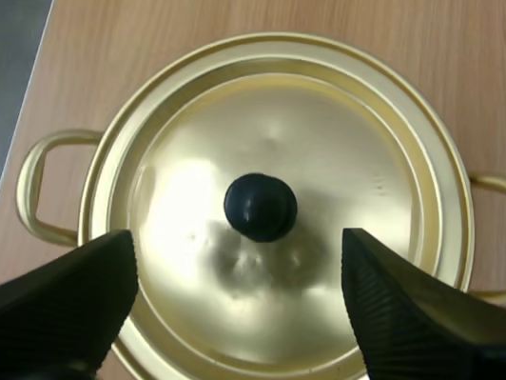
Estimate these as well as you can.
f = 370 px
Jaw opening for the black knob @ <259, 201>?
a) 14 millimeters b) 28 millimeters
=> b) 28 millimeters
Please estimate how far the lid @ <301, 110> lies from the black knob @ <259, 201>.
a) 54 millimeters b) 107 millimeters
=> a) 54 millimeters
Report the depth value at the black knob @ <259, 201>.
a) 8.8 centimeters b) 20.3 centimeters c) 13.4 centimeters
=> c) 13.4 centimeters
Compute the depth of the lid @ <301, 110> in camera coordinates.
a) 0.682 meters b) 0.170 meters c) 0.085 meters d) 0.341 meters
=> b) 0.170 meters
